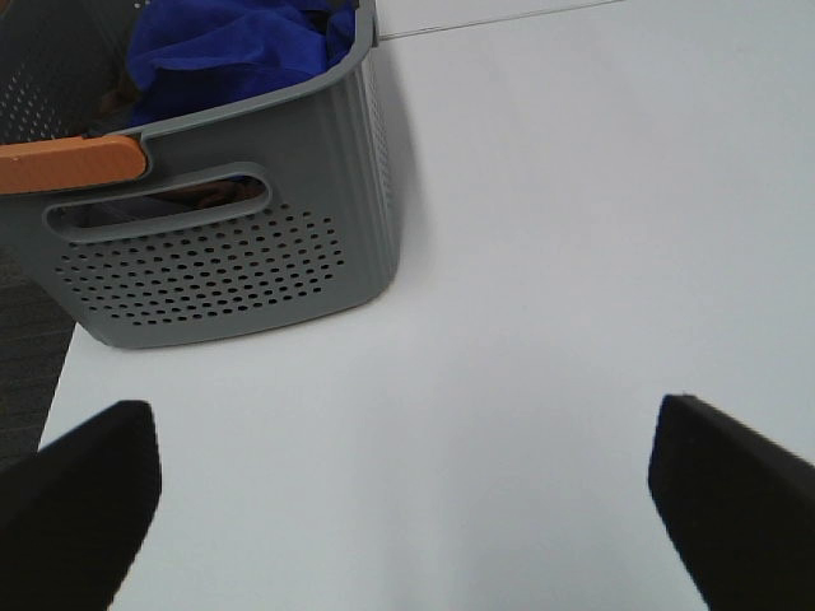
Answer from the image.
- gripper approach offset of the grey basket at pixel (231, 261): 26.0cm
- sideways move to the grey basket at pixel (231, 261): 10.2cm left
